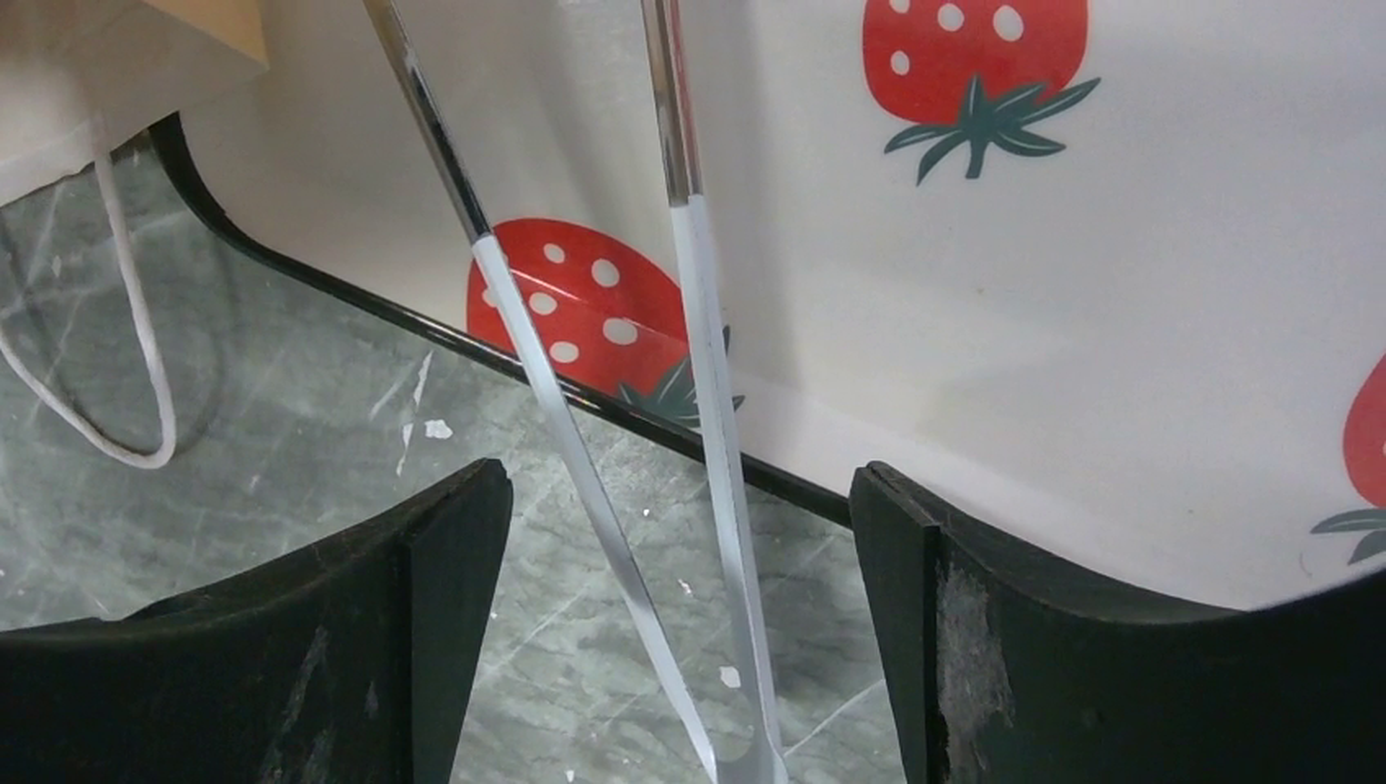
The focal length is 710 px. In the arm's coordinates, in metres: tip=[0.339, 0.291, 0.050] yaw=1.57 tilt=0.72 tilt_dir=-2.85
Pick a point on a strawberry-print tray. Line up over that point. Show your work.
Strawberry-print tray: at (1046, 195)
Spot straight below the gripper: (713, 441)
Error right in the image ≈ 0.075 m
Error up in the image ≈ 0.059 m
Image right, in the arm's axes = (cos(yaw), sin(yaw)) = (cos(1.57), sin(1.57)) = (0.001, 1.000)
Image up, in the arm's axes = (-sin(yaw), cos(yaw)) = (-1.000, 0.001)
Move = error right × image right + error up × image up = 0.075 × (0.001, 1.000) + 0.059 × (-1.000, 0.001) = (-0.059, 0.075) m
New position = tip + move = (0.339, 0.291) + (-0.059, 0.075) = (0.280, 0.366) m
Length of the move = √((-0.059)² + 0.075²) = 0.095 m
Lined up before the move (within 0.02 m)? 0.095 ≥ 0.02, so no
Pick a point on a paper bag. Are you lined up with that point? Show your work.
Paper bag: at (108, 61)
Spot straight below the gripper: (713, 441)
Error right in the image ≈ -0.182 m
Error up in the image ≈ 0.103 m
Image right, in the arm's axes = (cos(yaw), sin(yaw)) = (cos(1.57), sin(1.57)) = (0.001, 1.000)
Image up, in the arm's axes = (-sin(yaw), cos(yaw)) = (-1.000, 0.001)
Move = error right × image right + error up × image up = -0.182 × (0.001, 1.000) + 0.103 × (-1.000, 0.001) = (-0.103, -0.182) m
New position = tip + move = (0.339, 0.291) + (-0.103, -0.182) = (0.236, 0.109) m
Length of the move = √((-0.103)² + (-0.182)²) = 0.209 m
Lined up (within 0.02 m)? 0.209 ≥ 0.02, so no
